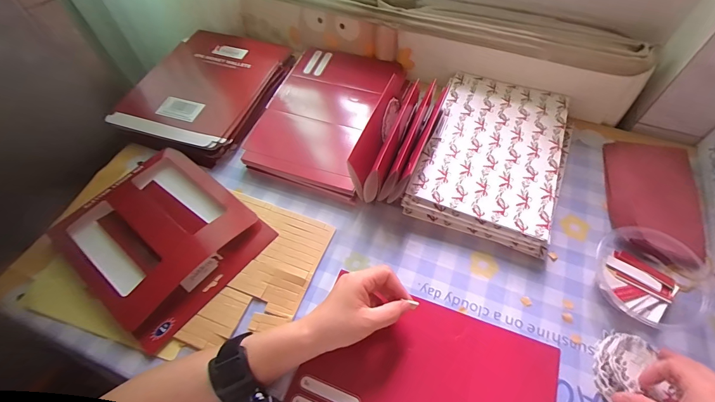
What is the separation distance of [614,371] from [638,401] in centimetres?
3.2

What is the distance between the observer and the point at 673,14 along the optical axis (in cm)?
49.2

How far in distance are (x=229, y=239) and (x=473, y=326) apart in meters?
0.306

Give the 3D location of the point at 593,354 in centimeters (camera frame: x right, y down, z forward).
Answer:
(25.5, 16.6, 38.0)

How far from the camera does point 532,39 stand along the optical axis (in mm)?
513

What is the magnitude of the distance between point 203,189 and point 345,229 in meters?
0.210

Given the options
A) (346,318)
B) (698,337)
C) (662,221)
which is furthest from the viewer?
(662,221)

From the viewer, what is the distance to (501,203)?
44.4cm

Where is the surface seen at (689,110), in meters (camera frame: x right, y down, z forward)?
(0.473, -0.129, 0.501)

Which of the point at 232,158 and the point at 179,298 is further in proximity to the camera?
the point at 232,158

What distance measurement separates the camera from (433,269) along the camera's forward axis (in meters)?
0.436

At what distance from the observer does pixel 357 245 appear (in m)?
0.456

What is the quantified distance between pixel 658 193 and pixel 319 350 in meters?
0.472

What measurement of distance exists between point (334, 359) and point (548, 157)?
0.378 meters

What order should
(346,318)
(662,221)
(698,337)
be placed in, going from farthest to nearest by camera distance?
(662,221), (698,337), (346,318)

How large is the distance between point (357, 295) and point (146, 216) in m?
0.296

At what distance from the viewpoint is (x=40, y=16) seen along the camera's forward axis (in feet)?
1.729

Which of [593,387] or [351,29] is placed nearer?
[593,387]

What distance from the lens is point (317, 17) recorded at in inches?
23.81

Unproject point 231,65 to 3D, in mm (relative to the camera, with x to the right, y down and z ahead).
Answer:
(-217, -232, 604)

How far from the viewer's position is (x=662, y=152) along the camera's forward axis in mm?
506

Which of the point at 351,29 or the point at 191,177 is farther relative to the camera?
the point at 351,29

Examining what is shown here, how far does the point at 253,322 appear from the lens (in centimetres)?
40.3
